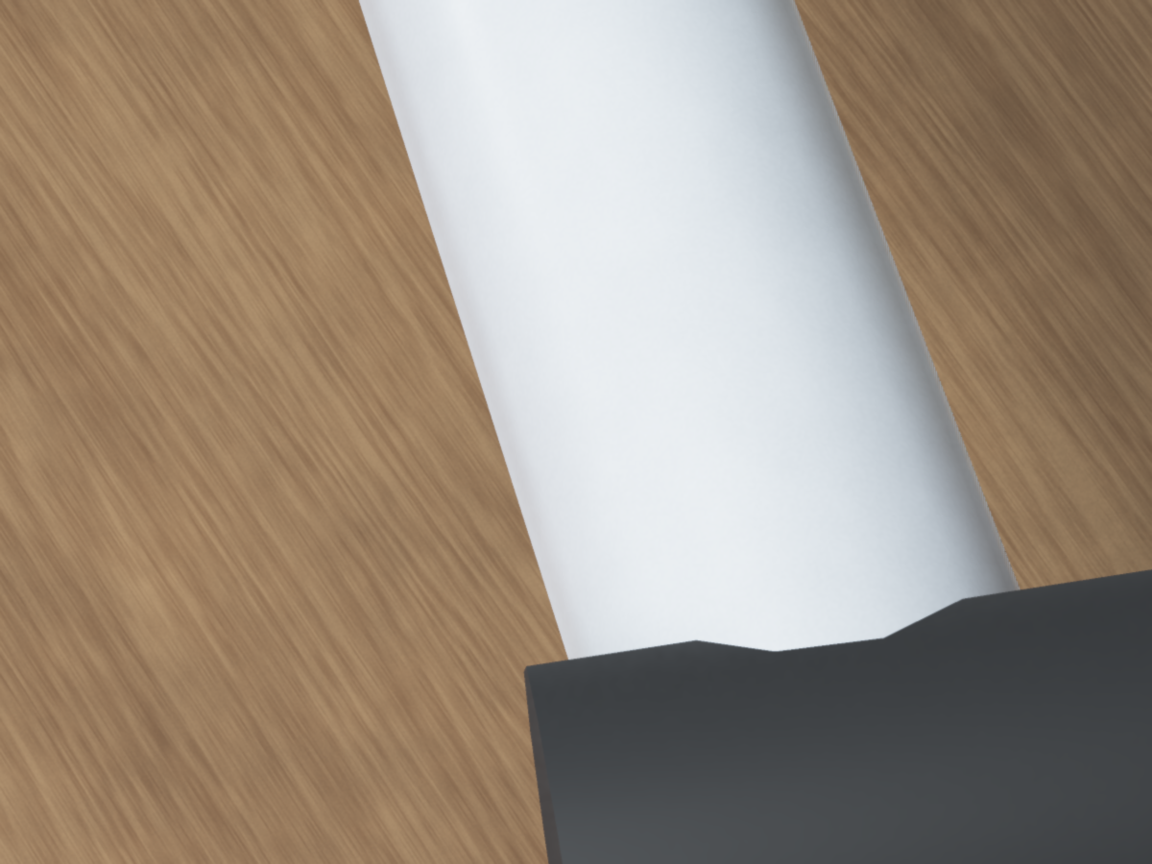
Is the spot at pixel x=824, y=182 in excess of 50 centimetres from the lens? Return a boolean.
True
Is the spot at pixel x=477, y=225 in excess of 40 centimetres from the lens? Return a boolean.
True
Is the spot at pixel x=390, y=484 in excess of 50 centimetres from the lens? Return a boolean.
True
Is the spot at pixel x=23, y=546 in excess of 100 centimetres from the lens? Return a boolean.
True
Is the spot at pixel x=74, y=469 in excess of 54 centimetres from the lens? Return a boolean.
True
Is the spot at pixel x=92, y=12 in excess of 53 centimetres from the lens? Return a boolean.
True
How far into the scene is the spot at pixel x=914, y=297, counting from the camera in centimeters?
124 centimetres
